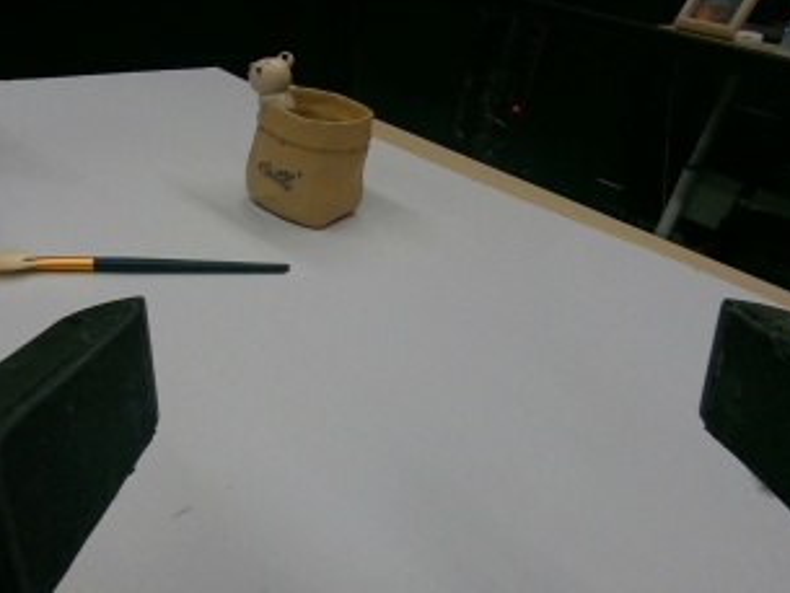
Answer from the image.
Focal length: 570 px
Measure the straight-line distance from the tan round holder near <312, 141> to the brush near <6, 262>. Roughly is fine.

19 centimeters

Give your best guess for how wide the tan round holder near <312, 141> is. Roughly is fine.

8 centimeters

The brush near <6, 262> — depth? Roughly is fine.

30 centimeters

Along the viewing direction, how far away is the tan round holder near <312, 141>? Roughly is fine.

36 centimeters

